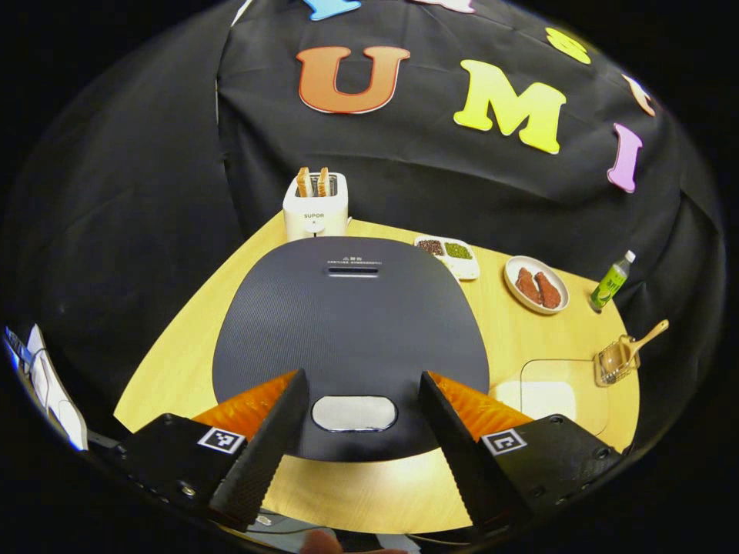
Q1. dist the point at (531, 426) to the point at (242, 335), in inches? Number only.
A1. 7.6

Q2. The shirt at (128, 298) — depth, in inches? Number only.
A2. not in view

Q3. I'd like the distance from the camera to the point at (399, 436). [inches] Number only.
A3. 4.9

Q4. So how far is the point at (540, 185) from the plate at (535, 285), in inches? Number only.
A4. 14.4

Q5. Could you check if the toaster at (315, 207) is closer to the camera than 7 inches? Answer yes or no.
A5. no

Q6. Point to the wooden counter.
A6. (188, 339)

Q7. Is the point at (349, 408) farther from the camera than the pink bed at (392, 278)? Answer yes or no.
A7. not in view

